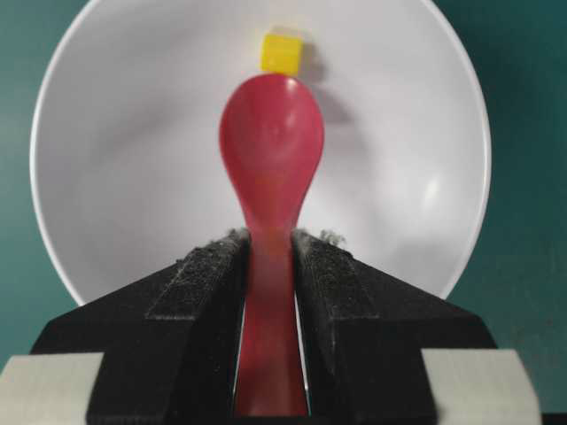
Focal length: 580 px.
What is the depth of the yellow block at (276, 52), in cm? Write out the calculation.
Physical size ~ 1.5 cm
Opposite edges: (261, 50), (301, 57)
Apparent size = sqrt((301 - 261)**2 + (57 - 50)**2) = 41 px
Distance from the camera = focal length * physical size / apparent size = 580 * 1.5 / 41 = 21.2 cm
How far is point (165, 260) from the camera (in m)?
0.228
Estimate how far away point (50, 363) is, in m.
0.080
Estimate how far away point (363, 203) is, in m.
0.235
